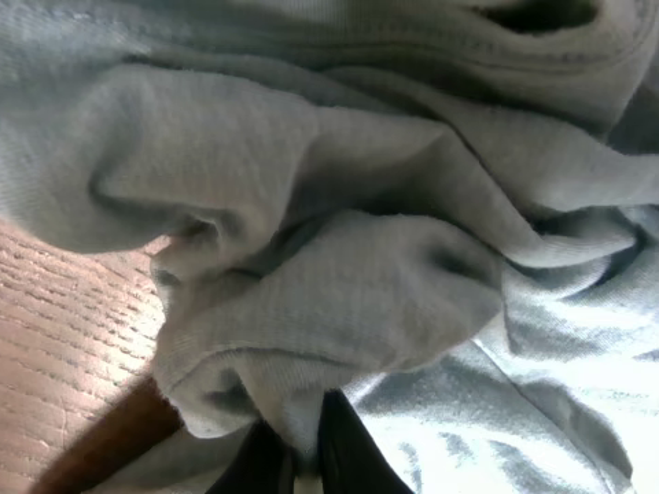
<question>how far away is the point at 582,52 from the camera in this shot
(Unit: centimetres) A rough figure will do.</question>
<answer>Estimated at 8cm.</answer>
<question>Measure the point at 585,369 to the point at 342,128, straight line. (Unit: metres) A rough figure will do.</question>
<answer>They're about 0.10m apart.</answer>
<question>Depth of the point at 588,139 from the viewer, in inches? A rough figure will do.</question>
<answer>4in.</answer>
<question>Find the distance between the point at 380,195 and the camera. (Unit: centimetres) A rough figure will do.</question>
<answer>That's 9cm.</answer>
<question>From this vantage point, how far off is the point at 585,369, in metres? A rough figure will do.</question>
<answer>The point at 585,369 sits about 0.13m away.</answer>
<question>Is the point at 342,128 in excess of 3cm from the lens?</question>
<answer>yes</answer>
